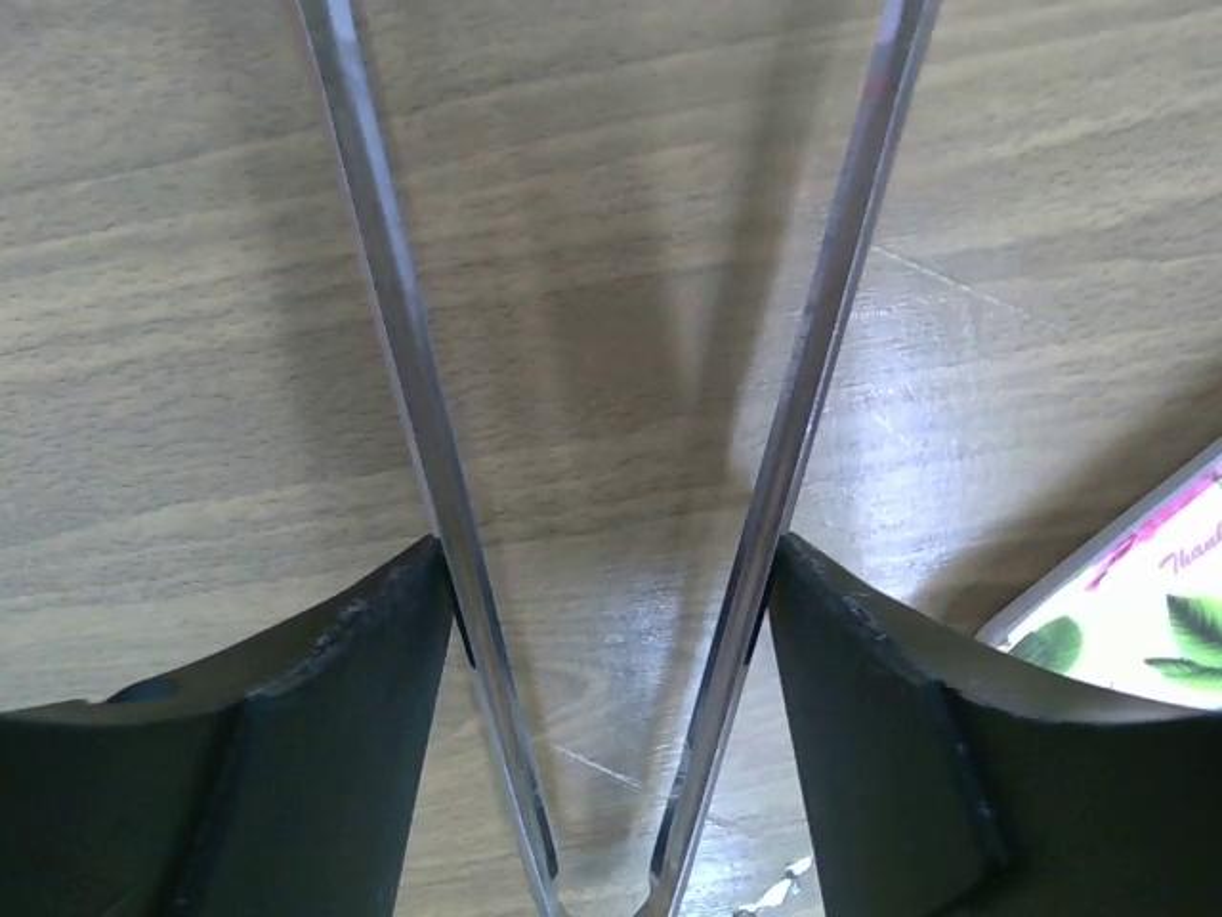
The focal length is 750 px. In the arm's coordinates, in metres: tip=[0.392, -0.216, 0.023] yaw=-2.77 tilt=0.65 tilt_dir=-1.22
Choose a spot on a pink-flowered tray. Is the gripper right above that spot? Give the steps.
Pink-flowered tray: pixel (1127, 619)
Spot straight below the gripper: (608, 531)
Offset right in the image ~ 0.116 m
Offset up in the image ~ -0.022 m
Image right, in the arm's axes = (cos(yaw), sin(yaw)) = (cos(-2.77), sin(-2.77)) = (-0.932, -0.363)
Image up, in the arm's axes = (-sin(yaw), cos(yaw)) = (0.363, -0.932)
Move = offset right * image right + offset up * image up = 0.116 * (-0.932, -0.363) + (-0.022) * (0.363, -0.932) = (-0.116, -0.022) m
Goal = tip + move = (0.392, -0.216) + (-0.116, -0.022) = (0.276, -0.238) m
Distance to move = sqrt((-0.116)**2 + (-0.022)**2) = 0.118 m
Lined up (within 0.02 m)? 0.118 >= 0.02, so no
